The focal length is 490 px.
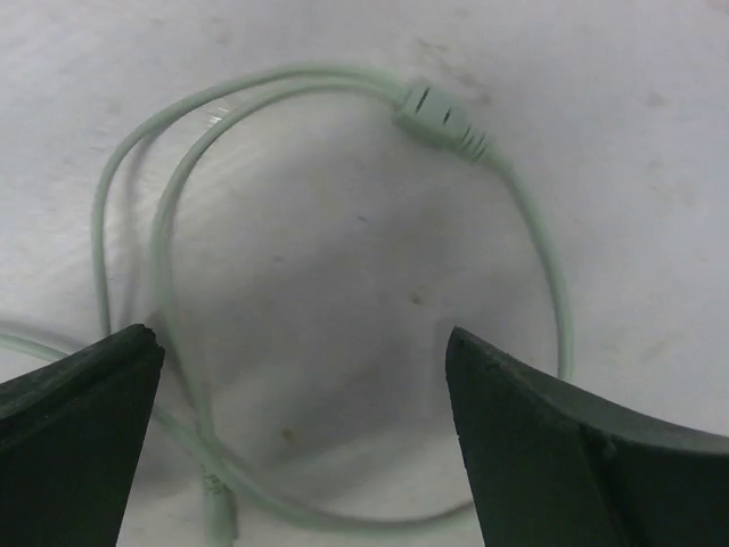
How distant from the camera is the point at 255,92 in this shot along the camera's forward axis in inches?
5.44

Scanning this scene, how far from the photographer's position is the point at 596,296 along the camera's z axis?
169 millimetres

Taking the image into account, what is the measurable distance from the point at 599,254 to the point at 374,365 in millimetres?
81

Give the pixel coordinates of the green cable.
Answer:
[101, 217]

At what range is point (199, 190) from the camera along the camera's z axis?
5.50 inches

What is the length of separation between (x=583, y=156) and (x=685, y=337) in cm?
7.4

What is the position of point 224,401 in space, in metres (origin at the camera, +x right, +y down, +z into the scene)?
(-0.044, 0.041, 0.152)

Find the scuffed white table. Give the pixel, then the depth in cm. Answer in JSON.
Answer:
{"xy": [631, 171], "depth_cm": 16.4}

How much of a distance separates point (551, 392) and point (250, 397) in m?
0.093

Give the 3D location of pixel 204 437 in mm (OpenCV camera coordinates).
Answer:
(-51, 52, 153)

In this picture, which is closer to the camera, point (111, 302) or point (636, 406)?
point (111, 302)

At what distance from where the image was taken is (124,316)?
14.1 centimetres

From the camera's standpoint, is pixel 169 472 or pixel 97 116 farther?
pixel 169 472

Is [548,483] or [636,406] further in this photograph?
[636,406]

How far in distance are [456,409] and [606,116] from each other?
101 mm

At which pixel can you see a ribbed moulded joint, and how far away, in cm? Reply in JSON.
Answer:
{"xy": [443, 117], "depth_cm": 14.9}

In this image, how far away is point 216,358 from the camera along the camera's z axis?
0.149m

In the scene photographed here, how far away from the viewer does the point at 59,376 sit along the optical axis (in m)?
0.094

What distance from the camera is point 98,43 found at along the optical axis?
0.128 meters

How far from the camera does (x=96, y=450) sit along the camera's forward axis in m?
0.102
